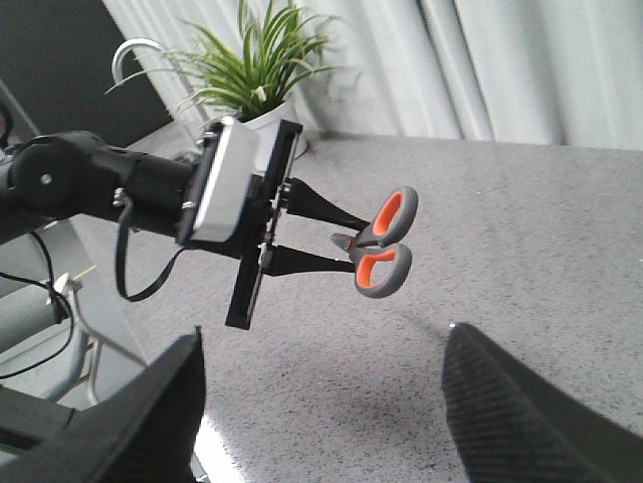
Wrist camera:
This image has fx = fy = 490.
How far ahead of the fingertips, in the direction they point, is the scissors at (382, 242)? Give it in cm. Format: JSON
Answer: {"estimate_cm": 21.4}
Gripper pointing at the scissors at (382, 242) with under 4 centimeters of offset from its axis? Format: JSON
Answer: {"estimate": false}
